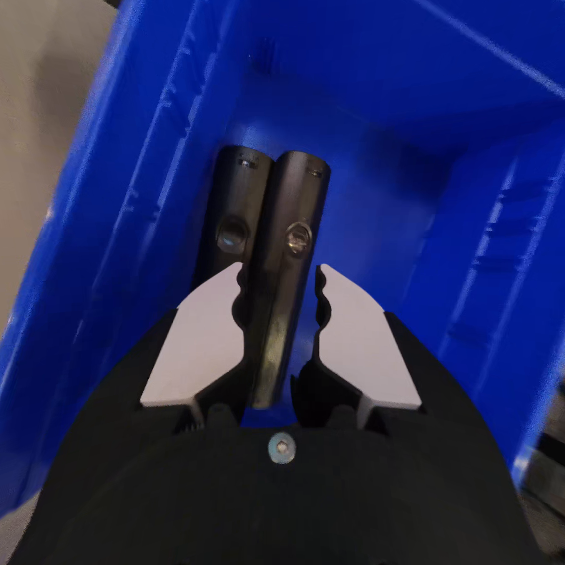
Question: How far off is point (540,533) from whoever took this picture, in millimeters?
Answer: 1281 millimeters.

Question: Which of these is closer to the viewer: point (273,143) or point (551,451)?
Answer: Point (273,143).

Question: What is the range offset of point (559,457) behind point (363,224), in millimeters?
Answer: 766 millimeters.

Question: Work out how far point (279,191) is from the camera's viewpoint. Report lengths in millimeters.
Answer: 156 millimeters.

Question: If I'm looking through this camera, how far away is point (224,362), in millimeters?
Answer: 72 millimeters.

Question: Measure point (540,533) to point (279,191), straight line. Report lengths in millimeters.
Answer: 2288 millimeters.

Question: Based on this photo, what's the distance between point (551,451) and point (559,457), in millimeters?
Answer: 26 millimeters.

